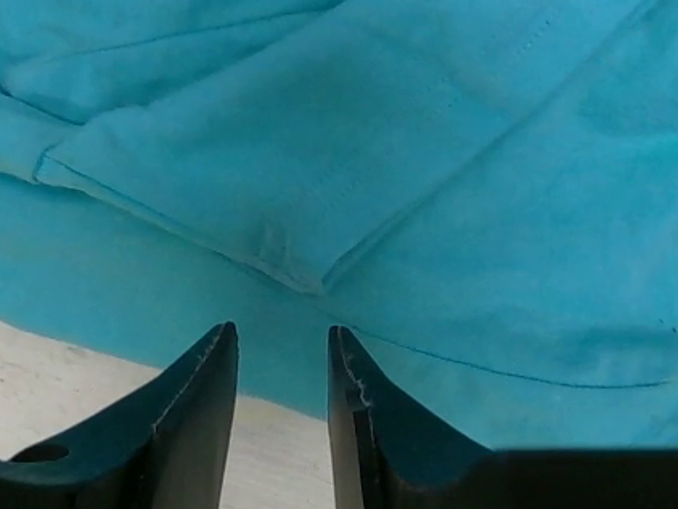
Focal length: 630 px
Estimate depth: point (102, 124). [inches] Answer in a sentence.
Relative to the camera, point (102, 124) sits at a depth of 6.2 in.
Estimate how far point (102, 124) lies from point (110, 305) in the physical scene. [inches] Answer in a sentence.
The direct distance between point (110, 305) and point (102, 124) works out to 2.4 in.
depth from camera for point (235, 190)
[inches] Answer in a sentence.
The scene depth at point (235, 190) is 6.4 in.
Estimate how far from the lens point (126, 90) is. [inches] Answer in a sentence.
From where the picture was taken, point (126, 90) is about 6.7 in away.
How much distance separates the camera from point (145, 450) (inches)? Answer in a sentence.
The depth of point (145, 450) is 2.9 in.
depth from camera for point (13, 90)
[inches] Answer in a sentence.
The distance from the camera to point (13, 90) is 6.9 in.
